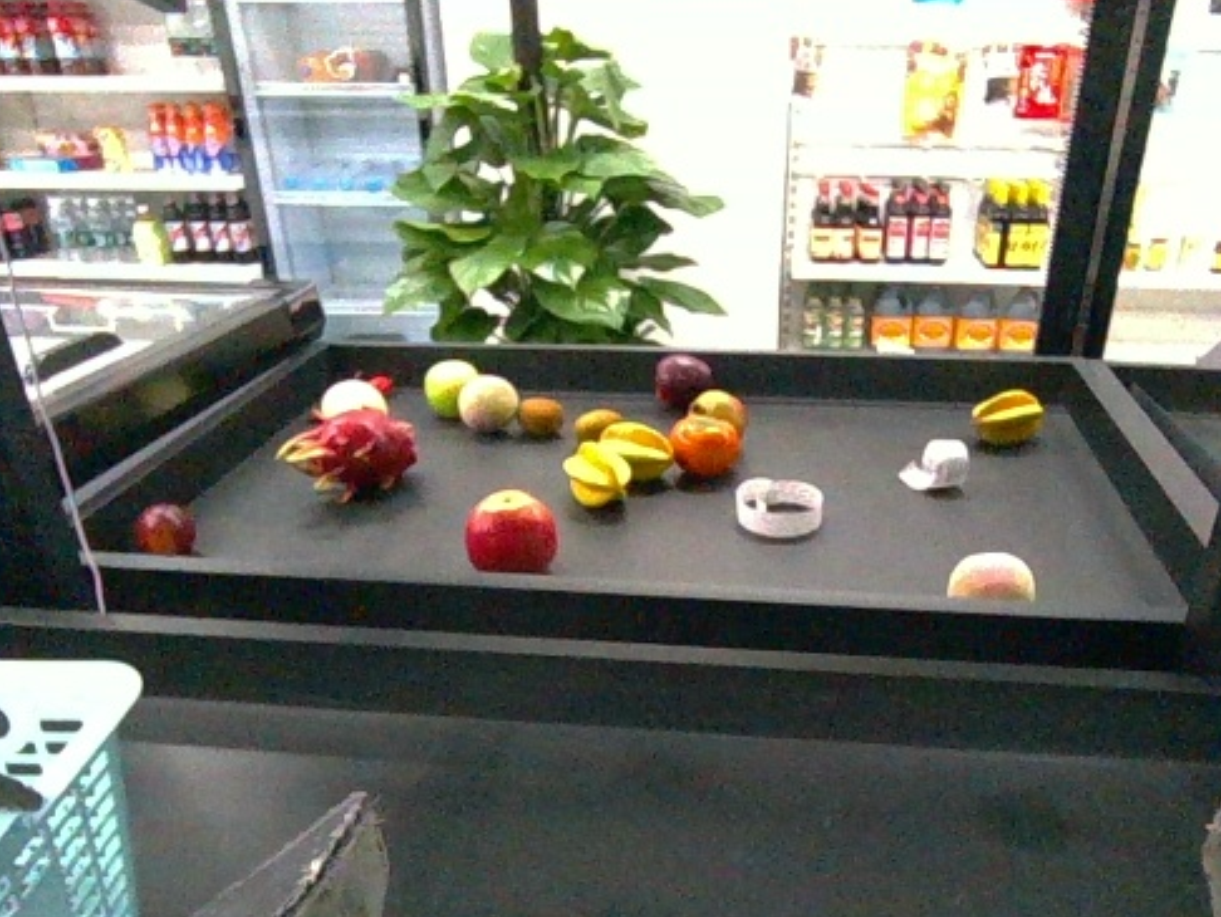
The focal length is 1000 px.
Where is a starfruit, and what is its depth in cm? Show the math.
Position in the image: (1008, 418)
Edge pixels: (978, 434), (1038, 404)
Apparent span = √((1038 − 978)² + (434 − 404)²) = 67 px
Physical span ≈ 8.8 cm
Distance = focal length × physical span / apparent span = 1000 × 8.8 / 67 = 131.3 cm
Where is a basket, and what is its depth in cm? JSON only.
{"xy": [11, 908], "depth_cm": 47.4}
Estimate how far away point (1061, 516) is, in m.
1.15
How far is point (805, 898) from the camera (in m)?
0.67
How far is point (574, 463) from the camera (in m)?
1.18
